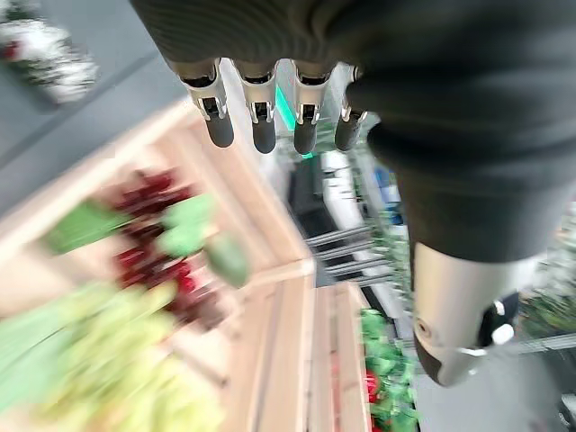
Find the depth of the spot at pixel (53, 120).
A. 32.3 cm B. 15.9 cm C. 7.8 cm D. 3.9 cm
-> A.
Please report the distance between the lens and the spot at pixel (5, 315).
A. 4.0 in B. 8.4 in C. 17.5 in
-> B.
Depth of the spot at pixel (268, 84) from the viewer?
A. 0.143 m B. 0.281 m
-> A.
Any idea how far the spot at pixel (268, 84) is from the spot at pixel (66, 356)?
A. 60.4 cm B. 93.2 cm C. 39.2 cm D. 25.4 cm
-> D.
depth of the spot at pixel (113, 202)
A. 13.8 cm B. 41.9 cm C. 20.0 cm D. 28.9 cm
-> D.
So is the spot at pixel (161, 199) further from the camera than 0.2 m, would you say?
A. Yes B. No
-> A.
